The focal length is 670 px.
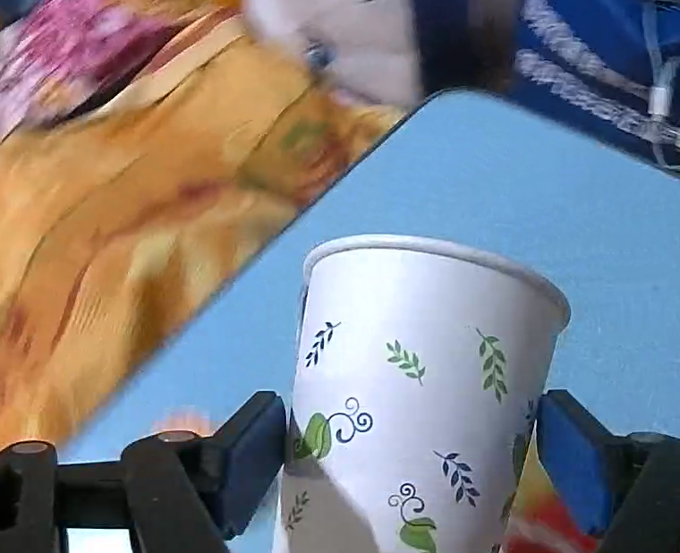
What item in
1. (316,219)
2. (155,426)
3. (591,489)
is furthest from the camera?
(316,219)

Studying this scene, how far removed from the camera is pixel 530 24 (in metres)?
0.657

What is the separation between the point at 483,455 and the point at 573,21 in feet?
1.900

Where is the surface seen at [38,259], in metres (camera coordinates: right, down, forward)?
(-0.292, -0.015, 0.603)

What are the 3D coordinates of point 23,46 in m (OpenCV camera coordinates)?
(-0.531, -0.371, 0.975)

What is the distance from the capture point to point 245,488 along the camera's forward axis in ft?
0.402

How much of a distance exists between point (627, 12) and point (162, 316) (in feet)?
1.610

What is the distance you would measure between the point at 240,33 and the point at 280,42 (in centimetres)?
10.4

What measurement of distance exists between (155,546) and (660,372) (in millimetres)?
262

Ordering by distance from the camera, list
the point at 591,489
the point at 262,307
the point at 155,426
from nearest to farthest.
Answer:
1. the point at 591,489
2. the point at 155,426
3. the point at 262,307

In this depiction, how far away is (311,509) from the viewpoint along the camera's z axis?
140mm

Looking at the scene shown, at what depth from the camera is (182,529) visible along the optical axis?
0.078 m

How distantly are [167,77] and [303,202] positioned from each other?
0.367 m

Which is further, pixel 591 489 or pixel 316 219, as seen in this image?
pixel 316 219

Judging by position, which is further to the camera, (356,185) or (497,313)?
(356,185)

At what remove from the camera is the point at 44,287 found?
0.561 metres

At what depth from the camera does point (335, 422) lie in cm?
14.1

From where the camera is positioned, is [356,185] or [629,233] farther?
[356,185]

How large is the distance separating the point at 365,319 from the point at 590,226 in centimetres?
22.8

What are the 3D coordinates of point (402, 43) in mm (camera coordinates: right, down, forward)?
(68, -268, 737)

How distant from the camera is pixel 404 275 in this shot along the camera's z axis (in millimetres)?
144

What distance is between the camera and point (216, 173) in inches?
30.79

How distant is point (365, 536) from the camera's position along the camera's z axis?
133 mm
